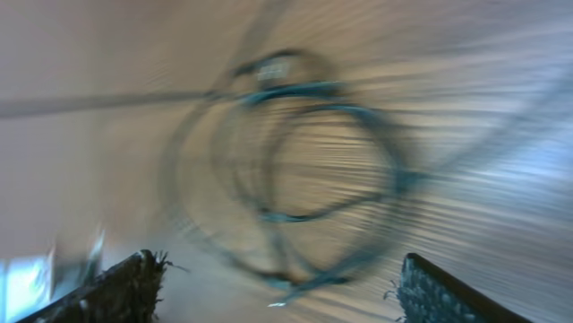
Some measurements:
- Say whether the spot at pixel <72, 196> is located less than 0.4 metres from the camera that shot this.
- No.
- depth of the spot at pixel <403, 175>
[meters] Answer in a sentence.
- The spot at pixel <403, 175> lies at roughly 0.186 metres from the camera.
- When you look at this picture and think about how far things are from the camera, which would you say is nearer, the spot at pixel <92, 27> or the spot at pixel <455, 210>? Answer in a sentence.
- In the comparison between the spot at pixel <92, 27> and the spot at pixel <455, 210>, the closer to the camera is the spot at pixel <455, 210>.
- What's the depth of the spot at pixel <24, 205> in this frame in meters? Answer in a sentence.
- The spot at pixel <24, 205> lies at roughly 0.730 metres from the camera.
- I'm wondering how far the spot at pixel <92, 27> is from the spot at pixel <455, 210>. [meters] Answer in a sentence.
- distance from the spot at pixel <455, 210> to the spot at pixel <92, 27> is roughly 1.000 metres
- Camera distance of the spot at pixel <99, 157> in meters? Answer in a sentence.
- From the lens, the spot at pixel <99, 157> is about 0.843 metres away.
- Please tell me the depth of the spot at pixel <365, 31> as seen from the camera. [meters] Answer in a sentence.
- The camera sees the spot at pixel <365, 31> at a depth of 0.209 metres.
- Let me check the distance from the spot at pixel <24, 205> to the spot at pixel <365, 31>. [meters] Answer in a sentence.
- The actual distance between the spot at pixel <24, 205> and the spot at pixel <365, 31> is close to 0.912 metres.
